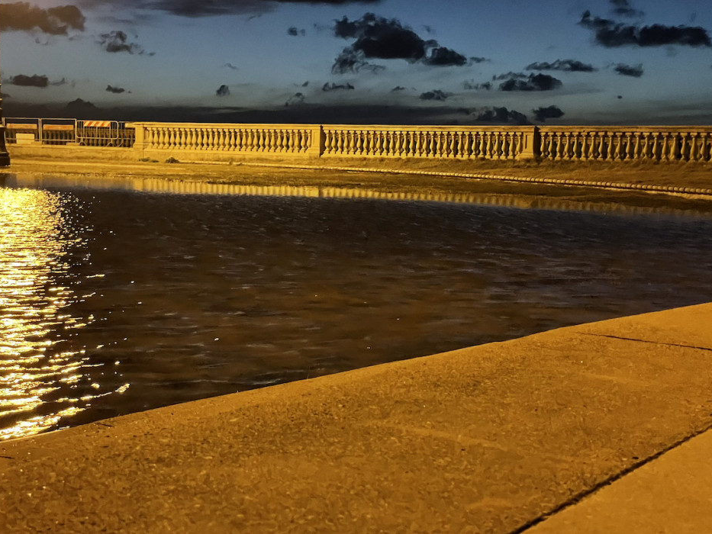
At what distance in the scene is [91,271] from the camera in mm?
9299

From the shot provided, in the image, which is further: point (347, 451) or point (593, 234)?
point (593, 234)

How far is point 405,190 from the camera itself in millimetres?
24443

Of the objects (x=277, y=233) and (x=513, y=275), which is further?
(x=277, y=233)

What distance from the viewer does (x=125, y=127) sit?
155ft

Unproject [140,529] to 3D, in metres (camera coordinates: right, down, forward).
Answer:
(-0.70, 0.85, 3.02)

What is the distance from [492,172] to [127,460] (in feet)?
91.8

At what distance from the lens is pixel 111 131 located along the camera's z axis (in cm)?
4951

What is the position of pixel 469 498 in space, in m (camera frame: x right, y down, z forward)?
(0.41, 0.83, 3.33)

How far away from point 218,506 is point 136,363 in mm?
2695

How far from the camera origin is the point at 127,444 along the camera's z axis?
3.90 metres

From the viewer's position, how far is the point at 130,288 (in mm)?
8323

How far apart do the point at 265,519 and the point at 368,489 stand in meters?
0.46

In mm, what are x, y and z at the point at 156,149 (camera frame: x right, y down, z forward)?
(-9316, -5459, 43277)

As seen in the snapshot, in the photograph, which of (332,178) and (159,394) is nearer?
(159,394)

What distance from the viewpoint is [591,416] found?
14.5ft

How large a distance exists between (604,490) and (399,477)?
0.76 m

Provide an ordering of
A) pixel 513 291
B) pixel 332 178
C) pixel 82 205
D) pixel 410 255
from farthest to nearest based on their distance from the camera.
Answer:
pixel 332 178
pixel 82 205
pixel 410 255
pixel 513 291

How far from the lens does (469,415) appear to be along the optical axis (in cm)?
437

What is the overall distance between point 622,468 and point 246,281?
18.5 ft

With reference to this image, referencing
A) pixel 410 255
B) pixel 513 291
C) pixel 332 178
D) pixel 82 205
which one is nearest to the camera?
pixel 513 291

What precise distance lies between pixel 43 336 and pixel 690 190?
20.3m

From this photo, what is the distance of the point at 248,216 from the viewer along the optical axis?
15.7 metres
